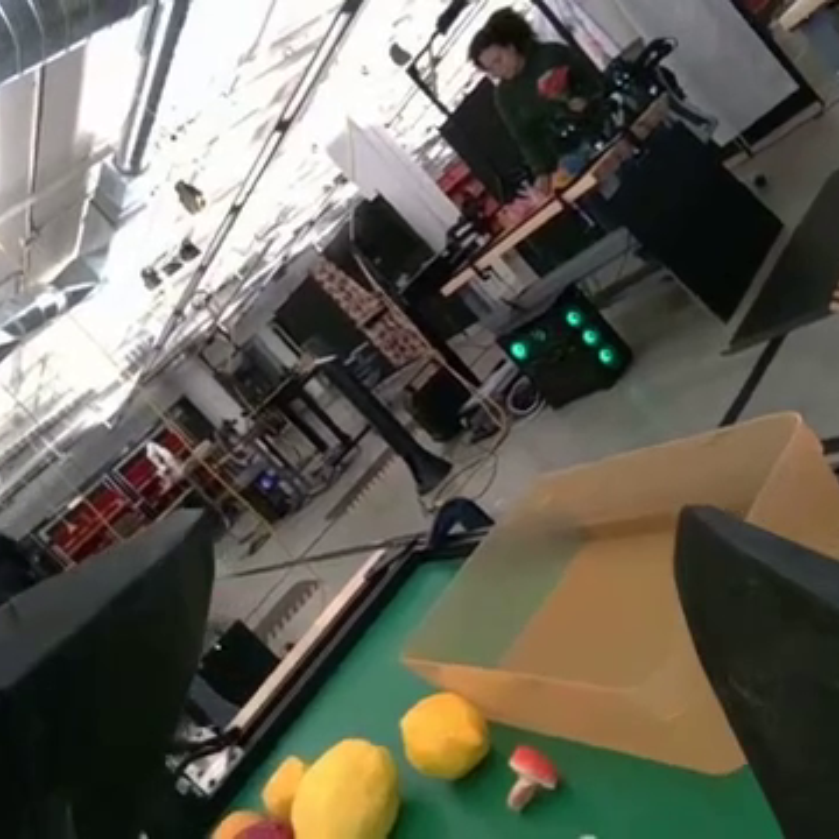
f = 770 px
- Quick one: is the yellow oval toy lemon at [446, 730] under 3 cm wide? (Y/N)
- N
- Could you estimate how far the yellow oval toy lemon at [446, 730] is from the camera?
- 18.8 in from the camera.
